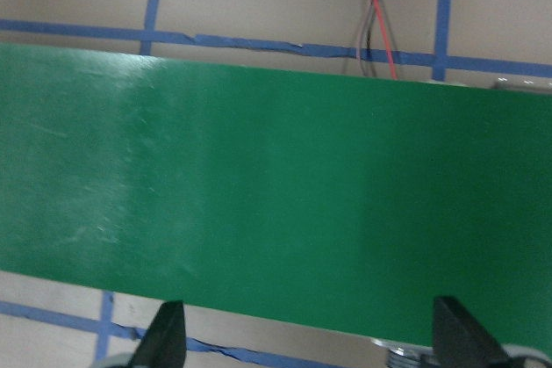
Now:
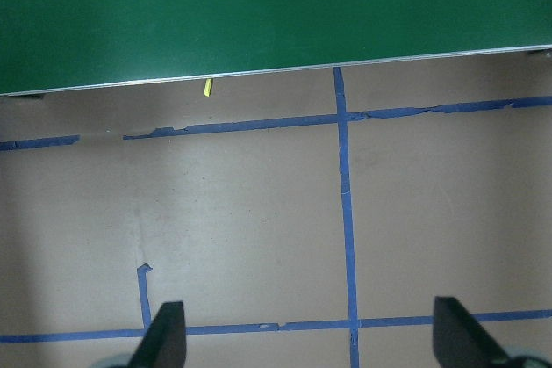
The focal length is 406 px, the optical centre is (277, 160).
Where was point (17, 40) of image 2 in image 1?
out of view
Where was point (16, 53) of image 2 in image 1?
out of view
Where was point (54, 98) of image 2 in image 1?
out of view
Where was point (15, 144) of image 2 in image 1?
out of view
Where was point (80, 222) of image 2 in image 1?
out of view
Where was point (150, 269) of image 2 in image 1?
out of view
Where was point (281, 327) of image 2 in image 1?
out of view
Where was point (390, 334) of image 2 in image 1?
out of view
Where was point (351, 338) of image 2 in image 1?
out of view
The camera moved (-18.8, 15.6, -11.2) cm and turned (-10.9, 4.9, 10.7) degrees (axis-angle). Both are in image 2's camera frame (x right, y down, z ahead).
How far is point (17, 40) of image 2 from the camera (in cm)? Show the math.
Match in image 1: out of view, so can't triangulate
Estimated depth ~ 39.3 cm
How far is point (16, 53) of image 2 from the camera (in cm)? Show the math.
Match in image 1: out of view, so can't triangulate
Estimated depth ~ 39.4 cm
